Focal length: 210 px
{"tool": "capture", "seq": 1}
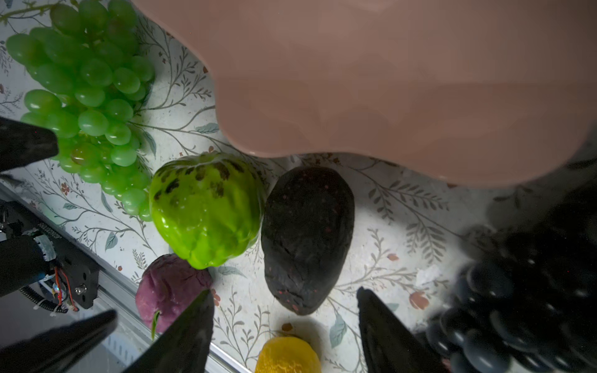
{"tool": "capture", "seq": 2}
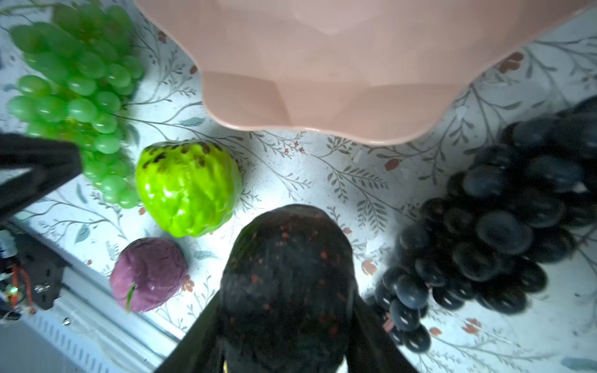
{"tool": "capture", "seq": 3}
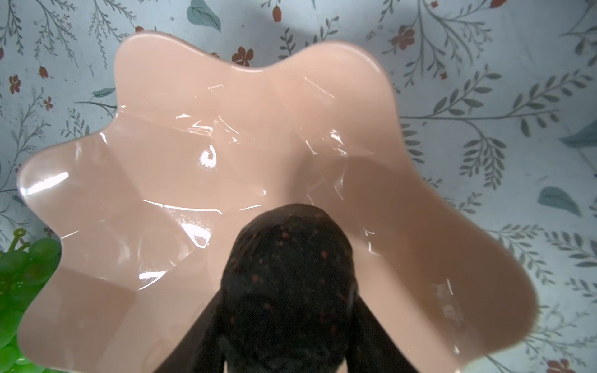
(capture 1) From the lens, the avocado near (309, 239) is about 4 inches away.
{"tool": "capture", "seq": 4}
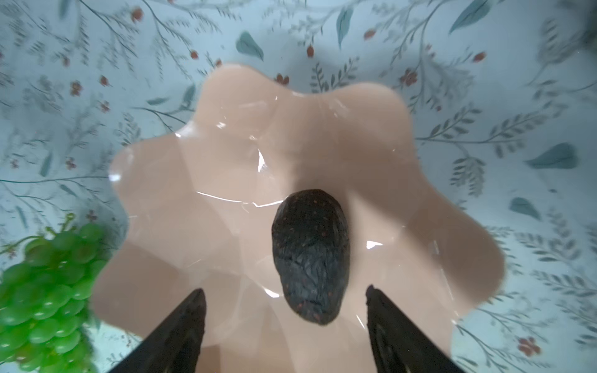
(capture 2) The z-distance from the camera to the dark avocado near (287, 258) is 3 inches.
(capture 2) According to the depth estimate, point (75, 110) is 7 inches from the camera.
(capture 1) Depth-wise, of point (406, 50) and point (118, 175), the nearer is point (406, 50).
